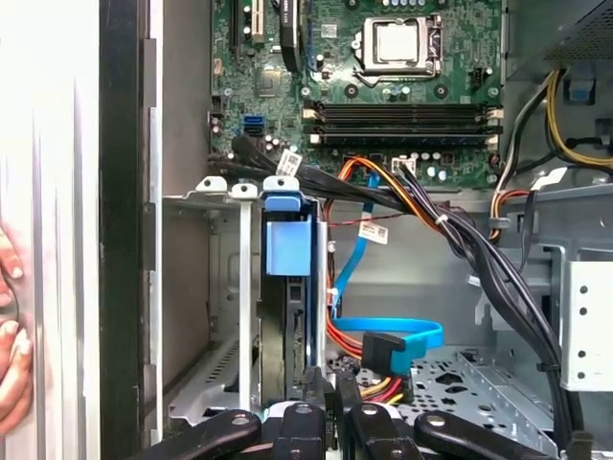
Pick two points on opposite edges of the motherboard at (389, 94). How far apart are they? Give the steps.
Actual size ≈ 24.1 cm
Edge pixels: (212, 94), (500, 94)
Size in pixels = 500 - 212 = 288 px
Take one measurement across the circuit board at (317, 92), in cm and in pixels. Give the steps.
Actual size ≈ 24.1 cm
Edge pixels: (212, 91), (500, 94)
Size in pixels = √((500 - 212)² + (94 - 91)²) = 288 px
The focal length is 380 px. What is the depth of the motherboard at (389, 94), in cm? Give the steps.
Distance = focal length × actual size / size in pixels = 380 × 24.1 / 288 = 31.8 cm
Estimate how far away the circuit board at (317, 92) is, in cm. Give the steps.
Distance = focal length × actual size / size in pixels = 380 × 24.1 / 288 = 31.8 cm
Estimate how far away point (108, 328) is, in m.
0.17
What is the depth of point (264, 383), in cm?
19.1
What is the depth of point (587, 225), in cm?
21.0
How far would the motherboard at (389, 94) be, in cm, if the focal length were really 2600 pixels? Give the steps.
Distance = focal length × actual size / size in pixels = 2600 × 24.1 / 288 = 217.6 cm
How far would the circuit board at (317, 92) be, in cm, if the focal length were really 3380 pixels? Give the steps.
Distance = focal length × actual size / size in pixels = 3380 × 24.1 / 288 = 282.8 cm
